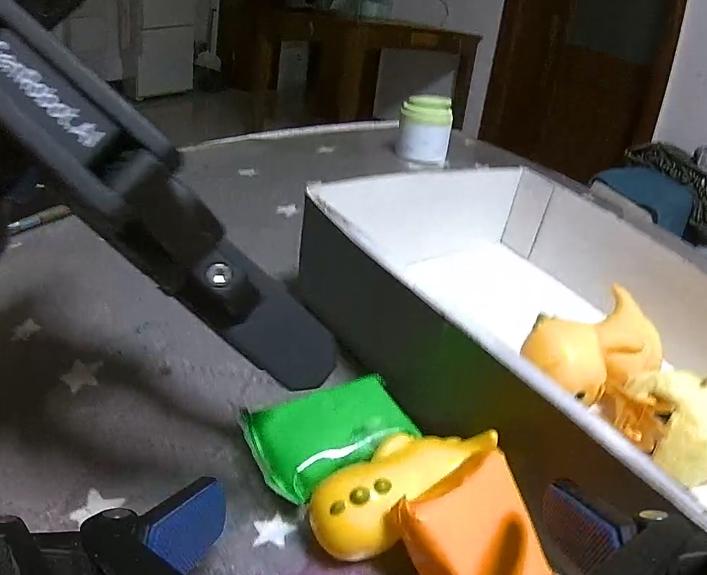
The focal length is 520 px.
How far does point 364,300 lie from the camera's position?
24.6cm

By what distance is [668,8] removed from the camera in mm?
1567

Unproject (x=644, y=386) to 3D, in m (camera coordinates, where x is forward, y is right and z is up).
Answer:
(0.218, 0.139, -0.044)

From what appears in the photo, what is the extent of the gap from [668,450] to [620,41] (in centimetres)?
232.4

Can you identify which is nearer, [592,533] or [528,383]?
[592,533]

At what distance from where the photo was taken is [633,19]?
71.61 inches

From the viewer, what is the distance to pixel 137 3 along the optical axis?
137.31 inches

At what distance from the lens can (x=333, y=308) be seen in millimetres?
275

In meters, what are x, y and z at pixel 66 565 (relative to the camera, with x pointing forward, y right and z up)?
(0.072, -0.052, -0.046)

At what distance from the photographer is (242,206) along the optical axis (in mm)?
444

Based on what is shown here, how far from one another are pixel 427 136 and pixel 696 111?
1.65m

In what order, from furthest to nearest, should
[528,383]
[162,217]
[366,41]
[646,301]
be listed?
[366,41], [646,301], [528,383], [162,217]

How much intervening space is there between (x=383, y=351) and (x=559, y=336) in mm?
85

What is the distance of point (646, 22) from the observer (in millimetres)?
1777

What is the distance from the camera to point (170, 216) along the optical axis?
0.11 m

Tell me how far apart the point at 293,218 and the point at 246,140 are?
0.808 feet

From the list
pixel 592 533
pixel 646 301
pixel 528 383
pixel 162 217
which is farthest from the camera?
pixel 646 301

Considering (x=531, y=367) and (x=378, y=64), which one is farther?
(x=378, y=64)

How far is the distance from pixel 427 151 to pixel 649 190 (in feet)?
2.98

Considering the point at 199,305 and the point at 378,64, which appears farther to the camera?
the point at 378,64

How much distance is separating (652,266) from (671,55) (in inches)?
75.23

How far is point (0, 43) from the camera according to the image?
0.09 meters

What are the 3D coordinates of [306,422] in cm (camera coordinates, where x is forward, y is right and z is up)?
(20.3, -1.9, -5.3)
